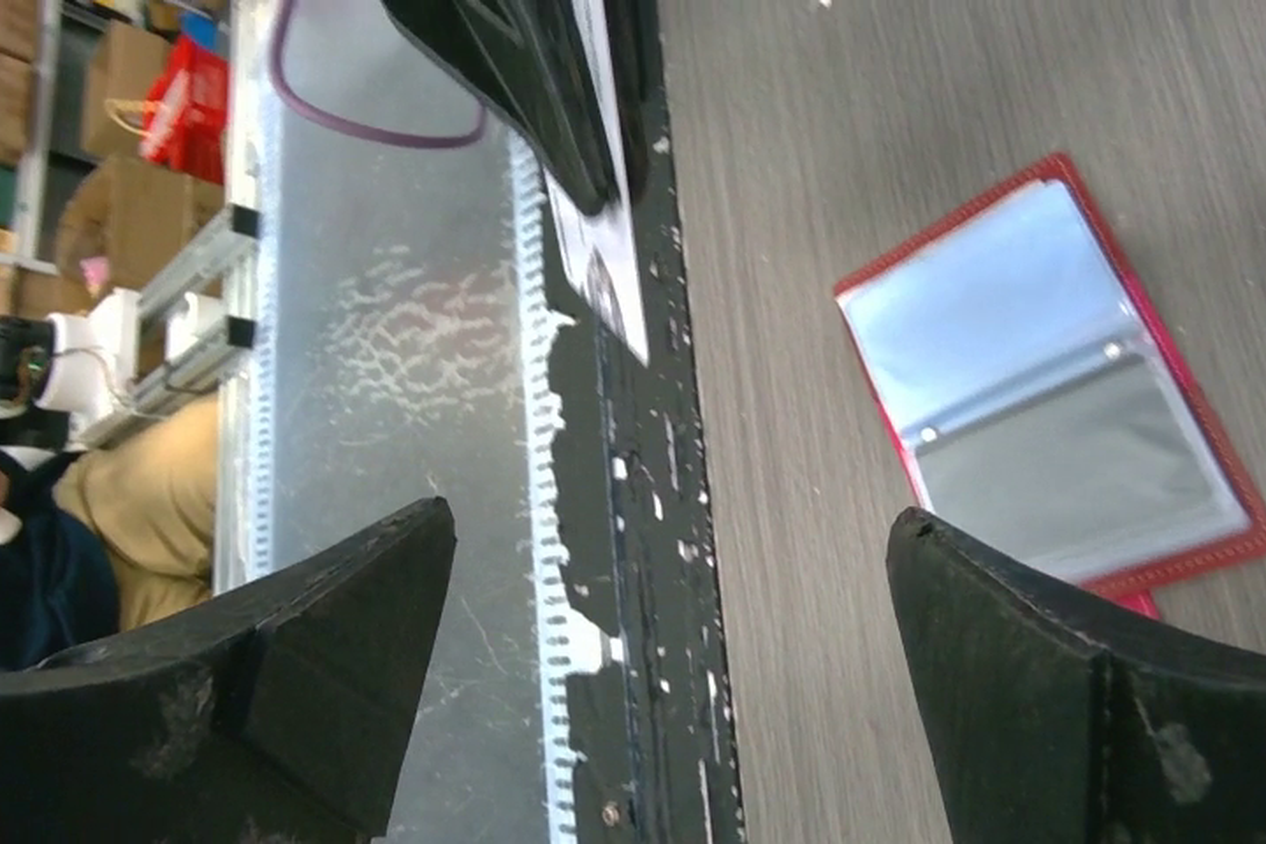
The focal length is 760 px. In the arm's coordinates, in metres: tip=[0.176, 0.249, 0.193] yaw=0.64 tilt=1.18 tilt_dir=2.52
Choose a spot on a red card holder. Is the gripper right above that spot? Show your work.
Red card holder: at (1247, 544)
Spot straight below the gripper: (959, 553)
Offset right in the image ≈ 0.092 m
Offset up in the image ≈ -0.001 m
Image right, in the arm's axes = (cos(yaw), sin(yaw)) = (cos(0.64), sin(0.64)) = (0.802, 0.597)
Image up, in the arm's axes = (-sin(yaw), cos(yaw)) = (-0.597, 0.802)
Move = offset right × image right + offset up × image up = 0.092 × (0.802, 0.597) + (-0.001) × (-0.597, 0.802) = (0.074, 0.054) m
Goal = tip + move = (0.176, 0.249) + (0.074, 0.054) = (0.250, 0.303) m
Length of the move = √(0.074² + 0.054²) = 0.092 m
Lined up (within 0.02 m)? 0.092 ≥ 0.02, so no
